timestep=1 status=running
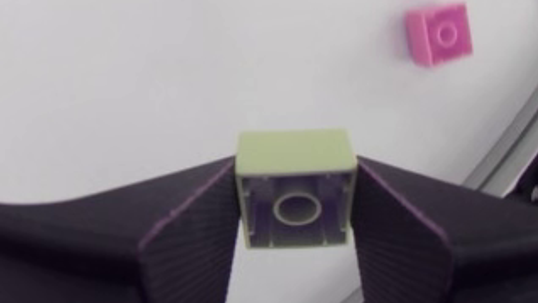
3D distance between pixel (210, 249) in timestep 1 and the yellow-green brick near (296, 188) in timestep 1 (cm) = 2.9
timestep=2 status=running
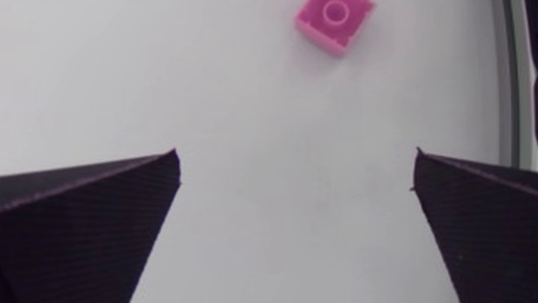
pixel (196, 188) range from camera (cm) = 21.3
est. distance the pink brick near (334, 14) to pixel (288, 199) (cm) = 10.2
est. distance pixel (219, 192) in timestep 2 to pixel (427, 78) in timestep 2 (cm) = 13.2
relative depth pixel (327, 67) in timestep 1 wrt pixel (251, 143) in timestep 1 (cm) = 10.2
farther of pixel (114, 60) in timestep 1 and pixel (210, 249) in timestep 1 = pixel (114, 60) in timestep 1
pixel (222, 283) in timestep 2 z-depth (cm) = 21.2
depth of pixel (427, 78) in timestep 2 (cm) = 20.0
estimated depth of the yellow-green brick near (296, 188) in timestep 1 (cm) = 9.7
